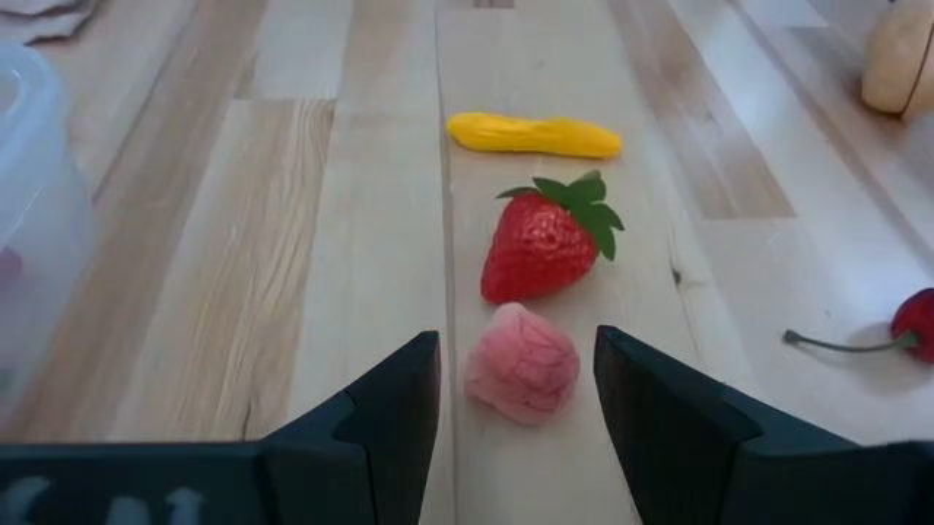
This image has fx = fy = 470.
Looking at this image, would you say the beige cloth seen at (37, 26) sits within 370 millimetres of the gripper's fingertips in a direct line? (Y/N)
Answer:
Y
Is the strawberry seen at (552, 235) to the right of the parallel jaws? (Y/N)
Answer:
Y
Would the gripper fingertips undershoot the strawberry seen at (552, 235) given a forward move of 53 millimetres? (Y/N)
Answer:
N
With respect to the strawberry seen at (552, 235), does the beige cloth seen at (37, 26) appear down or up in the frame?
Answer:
up
